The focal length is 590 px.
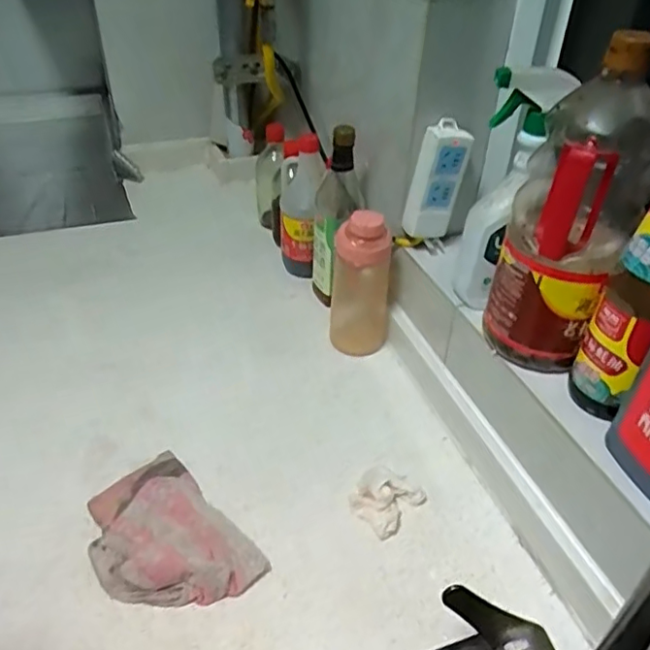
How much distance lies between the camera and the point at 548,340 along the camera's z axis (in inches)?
21.97

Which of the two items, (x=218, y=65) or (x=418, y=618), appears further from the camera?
(x=218, y=65)

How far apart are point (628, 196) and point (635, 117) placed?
0.225 feet

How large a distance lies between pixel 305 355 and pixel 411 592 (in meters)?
0.341

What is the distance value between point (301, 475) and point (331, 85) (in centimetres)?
70.9

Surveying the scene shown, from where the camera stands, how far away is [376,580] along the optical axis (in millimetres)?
540

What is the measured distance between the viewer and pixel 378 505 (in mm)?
587

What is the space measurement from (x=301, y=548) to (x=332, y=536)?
33mm

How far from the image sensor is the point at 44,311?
946mm

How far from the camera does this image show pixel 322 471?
2.087ft

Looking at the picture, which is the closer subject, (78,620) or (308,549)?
(78,620)

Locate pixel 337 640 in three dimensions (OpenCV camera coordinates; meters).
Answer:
(0.010, 0.267, 0.496)

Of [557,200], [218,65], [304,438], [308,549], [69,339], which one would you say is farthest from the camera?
[218,65]

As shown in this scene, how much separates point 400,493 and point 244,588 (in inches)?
7.12

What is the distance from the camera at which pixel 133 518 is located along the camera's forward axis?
55.7 cm

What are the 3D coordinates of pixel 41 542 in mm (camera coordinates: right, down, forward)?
(-266, 204, 550)

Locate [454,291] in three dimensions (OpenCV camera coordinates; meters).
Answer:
(0.149, -0.038, 0.674)

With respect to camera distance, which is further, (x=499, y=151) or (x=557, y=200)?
(x=499, y=151)

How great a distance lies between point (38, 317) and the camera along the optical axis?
36.82 inches

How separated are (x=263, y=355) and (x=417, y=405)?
22.1cm

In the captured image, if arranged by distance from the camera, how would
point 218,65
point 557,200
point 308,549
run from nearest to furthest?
point 557,200 → point 308,549 → point 218,65

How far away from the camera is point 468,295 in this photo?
2.119ft

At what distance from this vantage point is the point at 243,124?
1283mm
